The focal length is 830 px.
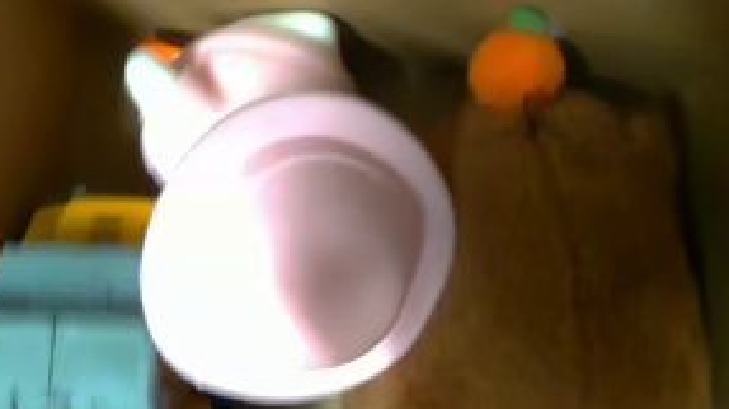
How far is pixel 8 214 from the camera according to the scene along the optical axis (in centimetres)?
21.0

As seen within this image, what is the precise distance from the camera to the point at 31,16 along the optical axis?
0.208 metres

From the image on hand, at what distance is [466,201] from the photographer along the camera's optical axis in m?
0.180

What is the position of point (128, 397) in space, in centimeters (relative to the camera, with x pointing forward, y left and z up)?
(16.9, 4.9, -4.0)

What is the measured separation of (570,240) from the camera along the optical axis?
0.588 ft

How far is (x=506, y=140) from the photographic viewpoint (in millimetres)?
185

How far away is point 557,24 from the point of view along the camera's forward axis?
0.190 m

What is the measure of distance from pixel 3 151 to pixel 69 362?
63 millimetres

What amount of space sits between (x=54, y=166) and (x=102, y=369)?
0.088m

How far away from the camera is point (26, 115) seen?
8.35 inches

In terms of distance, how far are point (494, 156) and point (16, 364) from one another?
112 millimetres

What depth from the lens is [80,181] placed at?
24.4cm

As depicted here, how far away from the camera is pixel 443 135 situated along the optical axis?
0.192 meters

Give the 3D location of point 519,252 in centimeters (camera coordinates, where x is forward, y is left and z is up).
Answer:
(17.6, -3.2, -1.0)

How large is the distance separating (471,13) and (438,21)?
0.011 m

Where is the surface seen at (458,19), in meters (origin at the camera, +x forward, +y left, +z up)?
(0.197, -0.022, 0.044)

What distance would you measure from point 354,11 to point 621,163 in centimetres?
7.2
